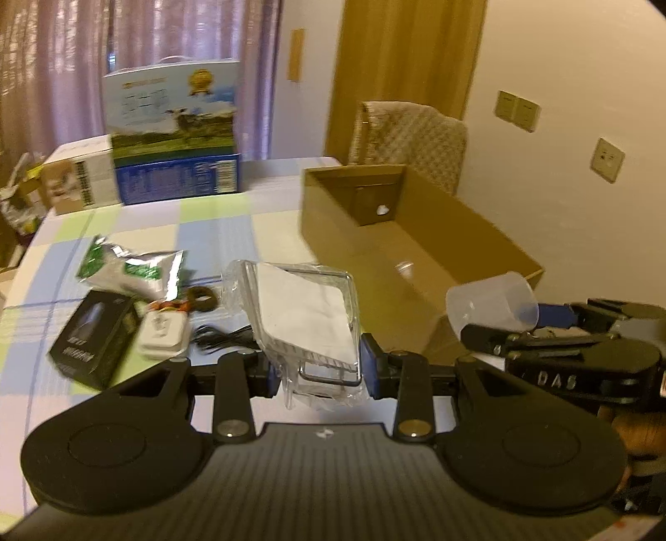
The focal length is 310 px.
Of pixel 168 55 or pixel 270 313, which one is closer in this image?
pixel 270 313

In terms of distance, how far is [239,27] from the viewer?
112.8cm

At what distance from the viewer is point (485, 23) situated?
0.70 meters

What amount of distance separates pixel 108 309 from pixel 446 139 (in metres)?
1.01

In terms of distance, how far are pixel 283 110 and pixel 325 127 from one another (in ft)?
1.74

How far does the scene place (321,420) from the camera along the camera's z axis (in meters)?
0.30

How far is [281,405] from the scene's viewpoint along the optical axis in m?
0.31

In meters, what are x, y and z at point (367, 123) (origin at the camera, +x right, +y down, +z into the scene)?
(0.120, -0.393, 0.806)

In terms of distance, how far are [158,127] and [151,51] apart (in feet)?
3.48

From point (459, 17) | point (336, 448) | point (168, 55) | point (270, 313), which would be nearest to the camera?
point (336, 448)

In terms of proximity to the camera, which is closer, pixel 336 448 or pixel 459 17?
pixel 336 448

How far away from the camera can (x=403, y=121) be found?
83.4 cm

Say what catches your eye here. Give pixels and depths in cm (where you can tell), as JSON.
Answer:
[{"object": "tablecloth", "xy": [217, 232], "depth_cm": 53.7}, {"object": "dark ring", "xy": [202, 296]}, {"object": "clear plastic packet", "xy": [306, 316]}, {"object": "green-white pouch", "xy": [133, 271], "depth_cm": 38.5}, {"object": "cup", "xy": [491, 306], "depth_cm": 19.7}, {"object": "milk carton case", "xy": [175, 129], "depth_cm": 52.0}]

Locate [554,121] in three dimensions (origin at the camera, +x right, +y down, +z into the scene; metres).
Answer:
(0.629, -0.390, 0.613)

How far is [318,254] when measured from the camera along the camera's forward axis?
498mm

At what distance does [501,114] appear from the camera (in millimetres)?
783

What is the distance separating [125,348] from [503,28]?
122.8 centimetres

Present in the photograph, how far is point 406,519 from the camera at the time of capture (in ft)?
0.12
